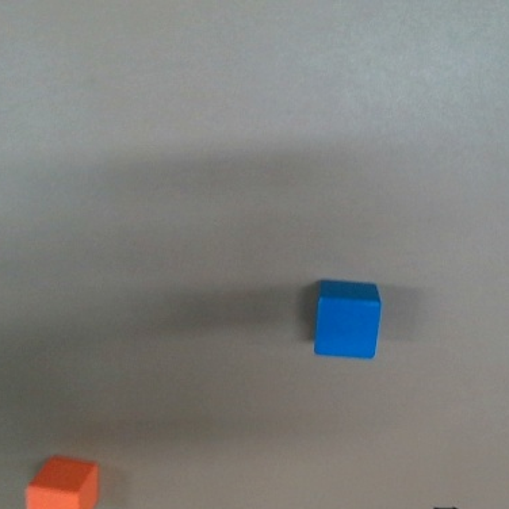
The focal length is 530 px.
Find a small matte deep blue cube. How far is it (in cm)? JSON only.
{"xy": [351, 305], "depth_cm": 41.4}
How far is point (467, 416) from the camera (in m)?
0.50
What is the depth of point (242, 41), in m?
0.39
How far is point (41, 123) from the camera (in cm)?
41.3
